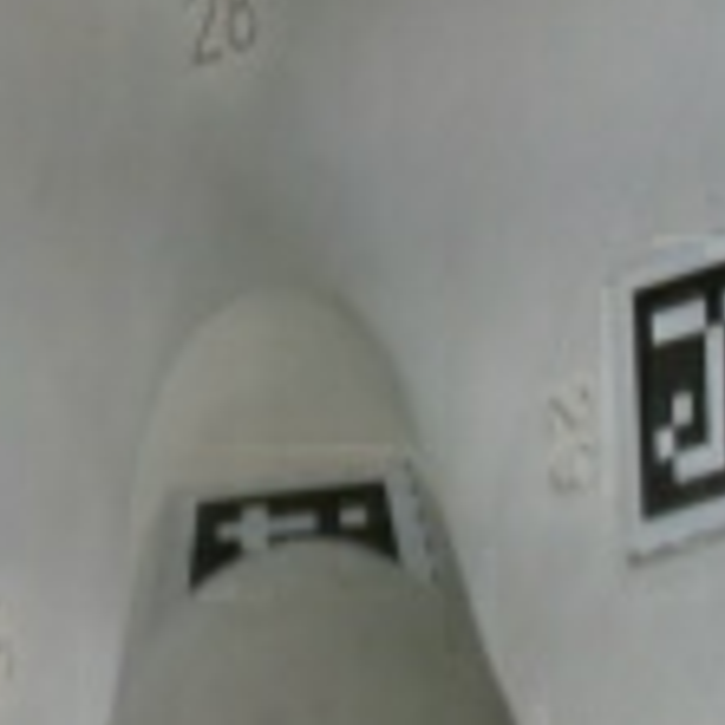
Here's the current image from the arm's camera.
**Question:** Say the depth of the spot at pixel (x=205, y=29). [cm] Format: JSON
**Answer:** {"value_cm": 13.8}

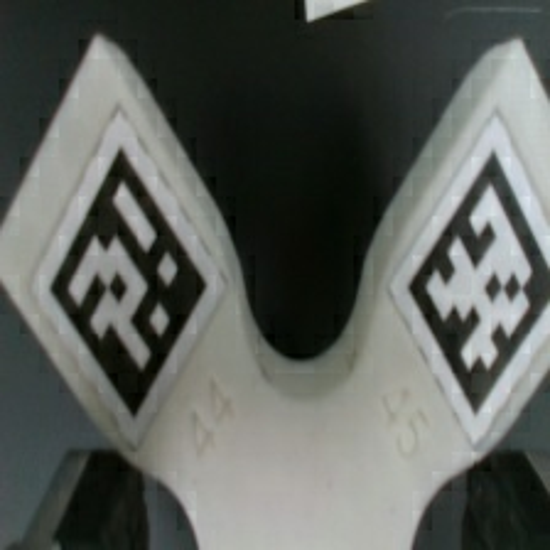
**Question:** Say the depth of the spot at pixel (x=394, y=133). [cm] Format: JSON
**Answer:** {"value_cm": 10.3}

